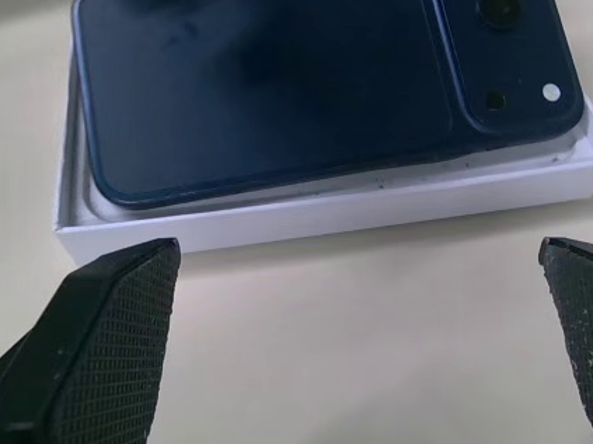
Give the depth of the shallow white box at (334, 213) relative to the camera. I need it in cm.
17.3

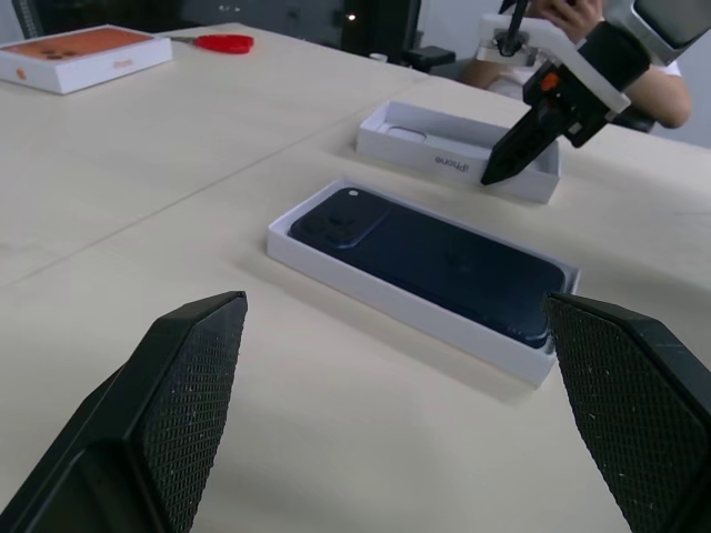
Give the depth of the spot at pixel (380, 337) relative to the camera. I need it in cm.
22.8

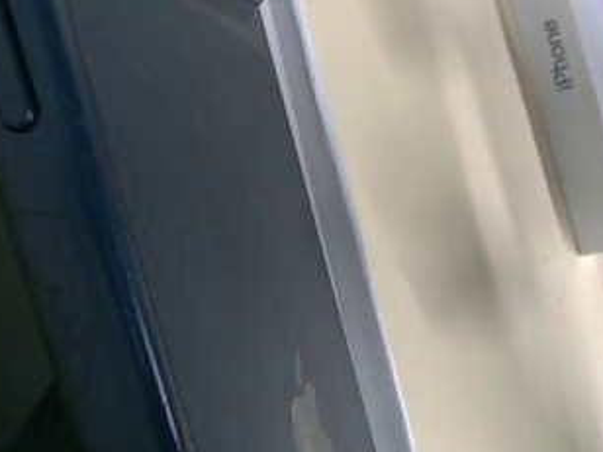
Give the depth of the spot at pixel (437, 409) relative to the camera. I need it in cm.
20.1

